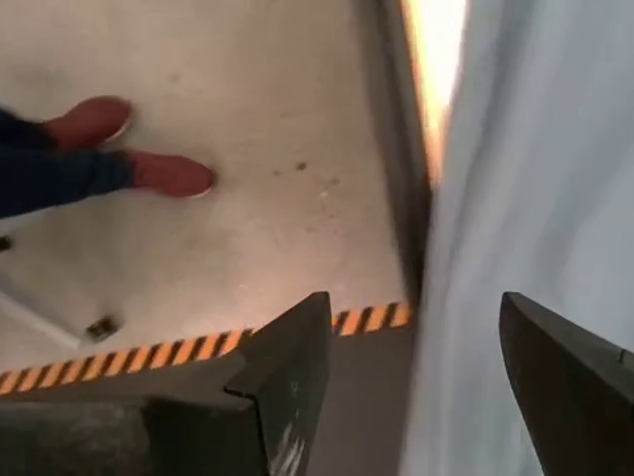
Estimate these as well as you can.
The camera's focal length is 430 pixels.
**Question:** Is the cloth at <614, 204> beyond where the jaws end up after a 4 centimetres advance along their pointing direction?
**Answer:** yes

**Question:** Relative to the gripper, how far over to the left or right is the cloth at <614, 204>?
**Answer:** Probably 9.4 centimetres to the right.

